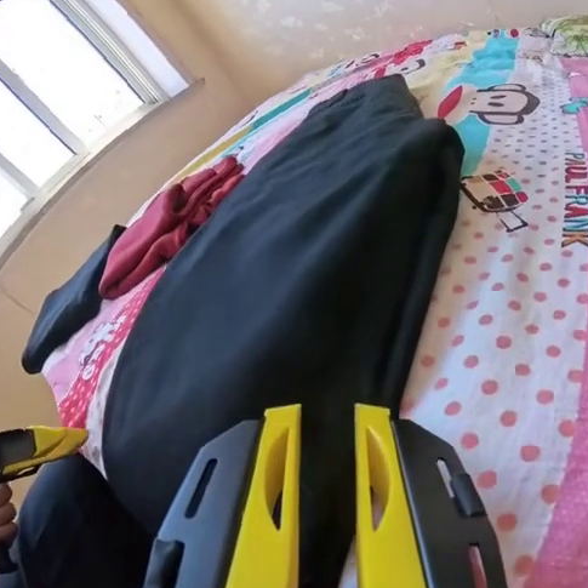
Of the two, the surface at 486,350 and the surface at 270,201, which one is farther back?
the surface at 270,201
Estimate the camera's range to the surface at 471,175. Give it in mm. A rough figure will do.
327mm
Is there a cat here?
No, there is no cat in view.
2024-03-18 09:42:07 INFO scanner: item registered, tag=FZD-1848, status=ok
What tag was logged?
FZD-1848
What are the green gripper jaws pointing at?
The gripper jaws are yellow and black, not green, and they point at the black garment.
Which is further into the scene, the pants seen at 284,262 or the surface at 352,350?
the pants seen at 284,262
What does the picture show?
A black-and-yellow gripper is held over a long black garment laid out on a colorful bed, with dark red and dark-colored clothing beside it and a window at the left.
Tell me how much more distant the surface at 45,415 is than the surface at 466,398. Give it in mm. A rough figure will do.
1052mm
